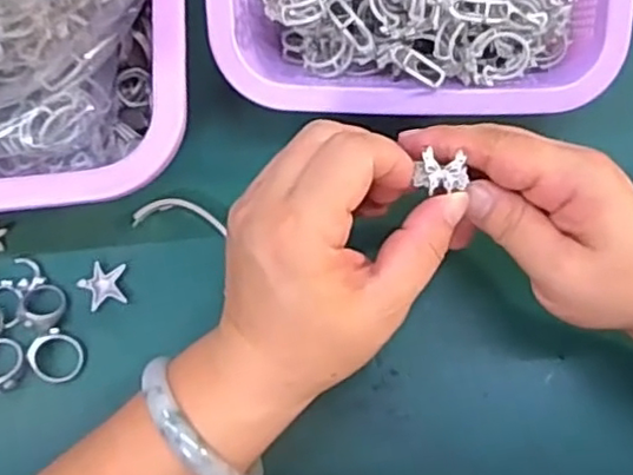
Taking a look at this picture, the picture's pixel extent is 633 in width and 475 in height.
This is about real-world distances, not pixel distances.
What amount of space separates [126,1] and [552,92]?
0.650ft

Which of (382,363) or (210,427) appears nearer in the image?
(210,427)

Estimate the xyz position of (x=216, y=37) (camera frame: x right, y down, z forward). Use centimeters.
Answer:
(-4.5, -9.2, 33.4)

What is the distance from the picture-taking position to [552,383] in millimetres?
348

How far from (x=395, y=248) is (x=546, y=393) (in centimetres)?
13.7

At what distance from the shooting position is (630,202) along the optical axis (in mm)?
266

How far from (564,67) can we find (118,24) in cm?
21.0

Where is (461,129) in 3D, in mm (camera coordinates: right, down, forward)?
(59, -44, 283)

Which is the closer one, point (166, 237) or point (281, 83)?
point (281, 83)

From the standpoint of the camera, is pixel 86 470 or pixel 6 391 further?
pixel 6 391

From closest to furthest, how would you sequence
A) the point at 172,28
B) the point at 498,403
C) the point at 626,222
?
the point at 626,222, the point at 172,28, the point at 498,403

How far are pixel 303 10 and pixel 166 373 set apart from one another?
0.179m

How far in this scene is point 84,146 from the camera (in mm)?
340

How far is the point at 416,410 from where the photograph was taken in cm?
34.9

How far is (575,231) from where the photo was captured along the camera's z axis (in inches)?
10.68

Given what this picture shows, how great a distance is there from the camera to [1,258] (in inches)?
14.88

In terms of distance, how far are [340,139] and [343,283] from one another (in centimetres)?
5.2

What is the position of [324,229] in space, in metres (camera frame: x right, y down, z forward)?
(0.003, -0.003, 0.249)

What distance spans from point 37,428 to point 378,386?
168mm

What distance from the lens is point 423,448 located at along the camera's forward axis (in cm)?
34.5

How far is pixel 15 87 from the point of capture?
32.0 cm

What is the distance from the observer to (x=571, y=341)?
353 mm

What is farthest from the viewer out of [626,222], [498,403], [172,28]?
[498,403]
